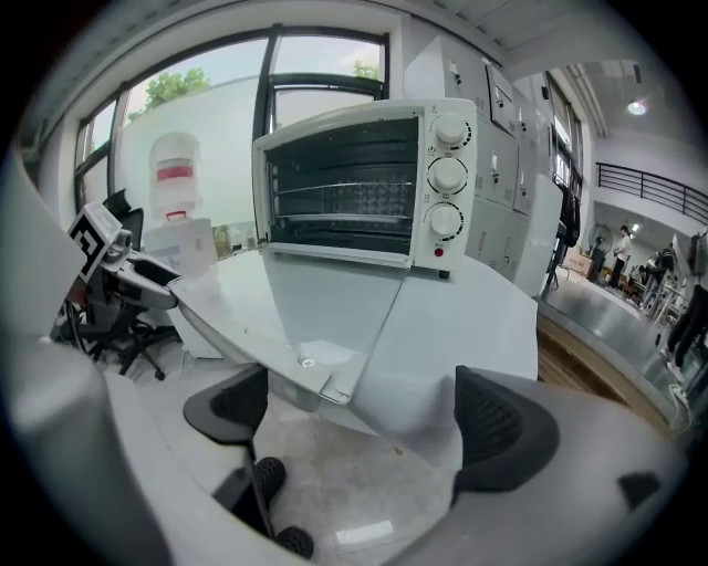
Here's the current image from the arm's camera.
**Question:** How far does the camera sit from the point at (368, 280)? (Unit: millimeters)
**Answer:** 171mm

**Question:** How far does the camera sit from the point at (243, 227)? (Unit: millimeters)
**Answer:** 1120mm

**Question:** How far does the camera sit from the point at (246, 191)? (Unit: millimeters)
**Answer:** 1013mm

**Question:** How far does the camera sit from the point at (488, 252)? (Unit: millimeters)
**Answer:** 829mm

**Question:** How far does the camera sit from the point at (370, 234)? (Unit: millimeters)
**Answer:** 302mm

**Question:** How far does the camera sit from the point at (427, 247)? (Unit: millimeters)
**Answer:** 226mm

